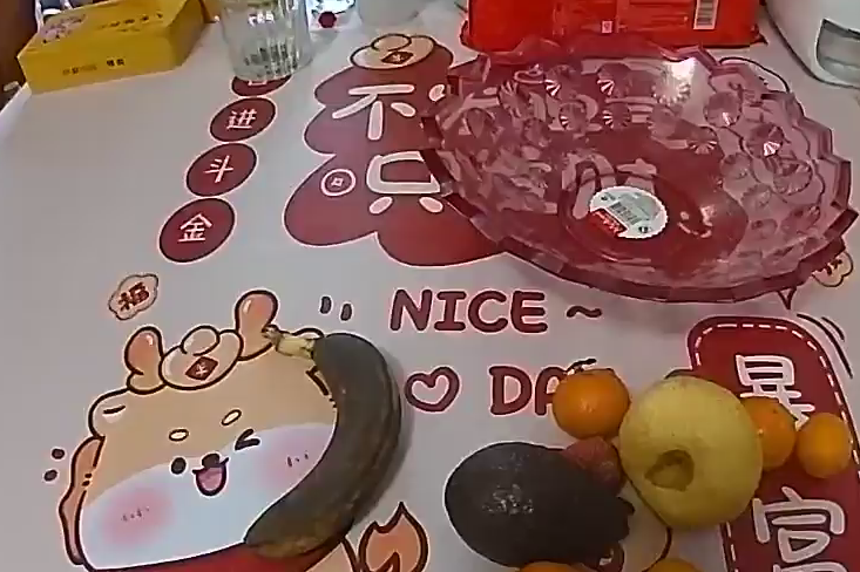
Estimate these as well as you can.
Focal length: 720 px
(1) right or left: to end up in the horizontal centre of the frame, which way does the pink dish seen at [664, 171] move?
(A) right
(B) left
Solution: B
(2) For the banana, the stationary target, which direction must the pink dish seen at [664, 171] be moved horizontally in the image?
(A) right
(B) left
Solution: B
(3) Getting the pink dish seen at [664, 171] to the avocado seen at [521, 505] means moving it which way on screen, right or left?
(A) left
(B) right
Solution: A
(4) Which is it for the pink dish seen at [664, 171] to reach the avocado: farther from the camera, or closer to it?
(A) closer
(B) farther
Solution: A
